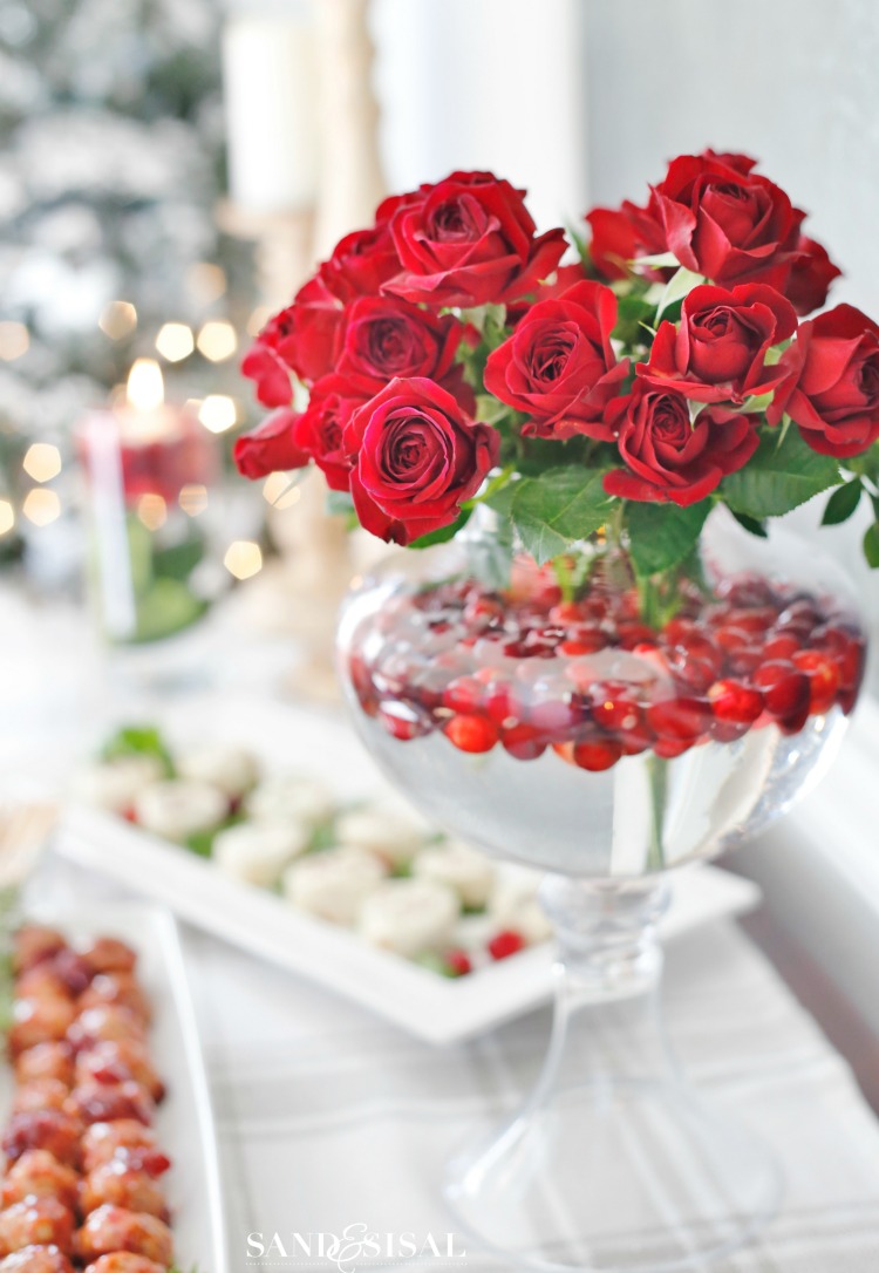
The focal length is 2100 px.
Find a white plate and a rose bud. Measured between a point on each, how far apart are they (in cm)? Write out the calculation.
White plate: at (340, 945), depth ≈ 97.5 cm
Rose bud: at (415, 460), depth ≈ 66.2 cm
Gap in the image plane ≈ 20.3 cm
Depth gap = 97.5 - 66.2 = 31.3 cm
Distance = √(gap in the image plane² + depth gap²) = √(20.3² + 31.3²) = 37.3 cm
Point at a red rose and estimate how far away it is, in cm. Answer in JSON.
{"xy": [471, 245], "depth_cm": 67.6}
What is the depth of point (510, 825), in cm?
75.2
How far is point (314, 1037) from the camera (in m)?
0.946
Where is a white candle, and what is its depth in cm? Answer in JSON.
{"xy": [271, 111], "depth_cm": 144.5}
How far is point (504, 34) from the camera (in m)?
1.472
